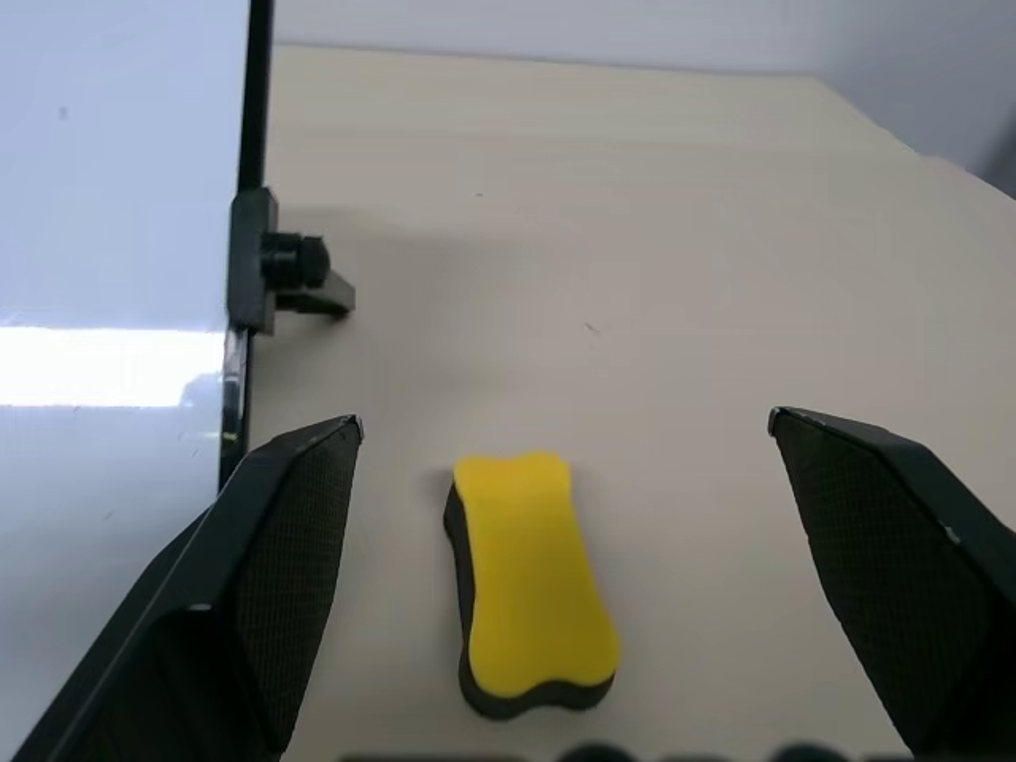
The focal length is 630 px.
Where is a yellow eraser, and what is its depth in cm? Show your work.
Position in the image: (542, 643)
Edges: (520, 457), (543, 704)
Size in pixels = √((543 - 520)² + (704 - 457)²) = 248 px
Actual size ≈ 6.4 cm
Distance from the camera = focal length × actual size / size in pixels = 630 × 6.4 / 248 = 16.3 cm
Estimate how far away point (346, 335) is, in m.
0.240
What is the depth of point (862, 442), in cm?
8.0
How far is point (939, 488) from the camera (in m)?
0.070
